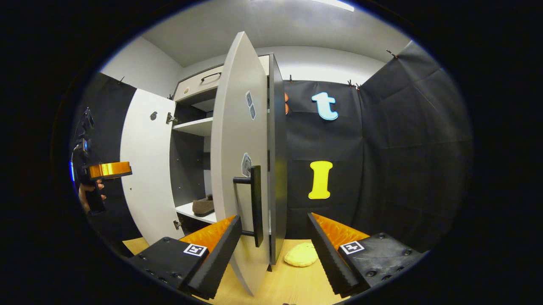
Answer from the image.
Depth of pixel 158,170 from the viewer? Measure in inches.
17 inches.
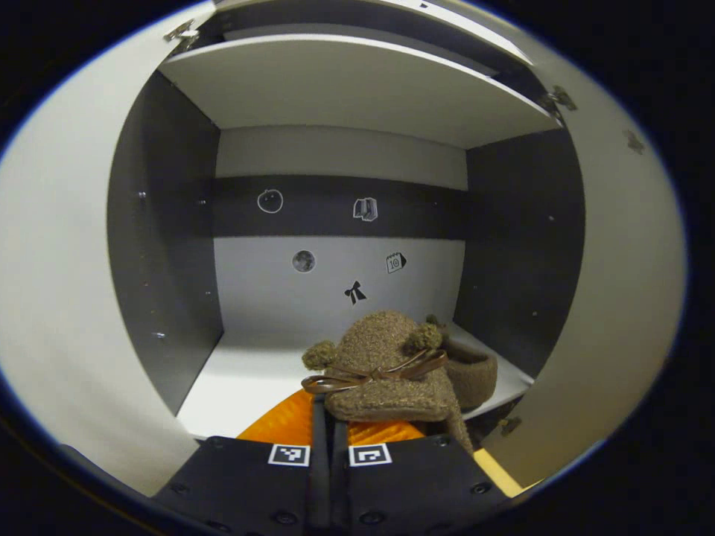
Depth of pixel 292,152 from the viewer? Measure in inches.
14 inches.
